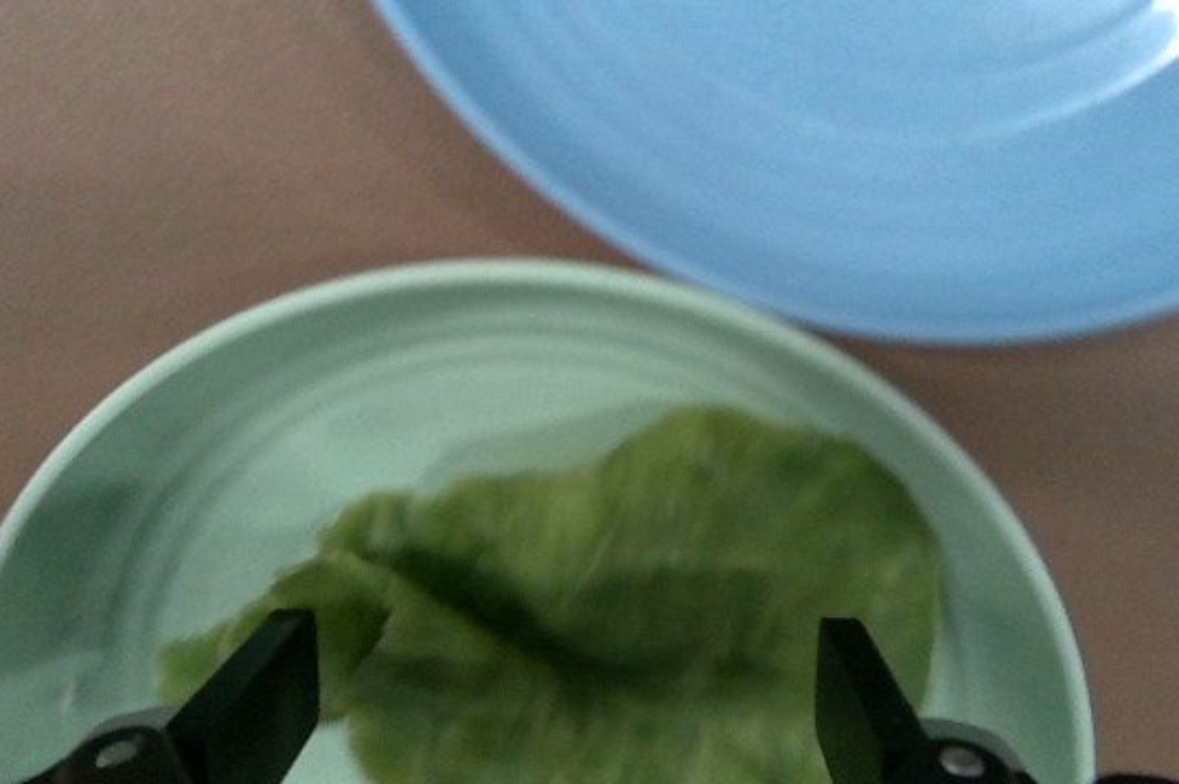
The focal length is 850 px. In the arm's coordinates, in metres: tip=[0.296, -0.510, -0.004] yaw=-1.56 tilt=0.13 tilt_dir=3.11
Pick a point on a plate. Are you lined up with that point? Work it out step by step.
Plate: at (925, 75)
Going straight down, the gripper lands at: (569, 658)
Error right in the picture: about 0.059 m
Error up in the picture: about 0.106 m
Picture right, in the arm's axes = (cos(yaw), sin(yaw)) = (cos(-1.56), sin(-1.56)) = (0.011, -1.000)
Picture up, in the arm's axes = (-sin(yaw), cos(yaw)) = (1.000, 0.011)
Move = error right * picture right + error up * picture up = 0.059 * (0.011, -1.000) + 0.106 * (1.000, 0.011) = (0.107, -0.058) m
New position = tip + move = (0.296, -0.510) + (0.107, -0.058) = (0.403, -0.568) m
Distance to move = sqrt(0.107^2 + (-0.058)^2) = 0.122 m
Lined up (within 0.02 m)? 0.122 >= 0.02, so no
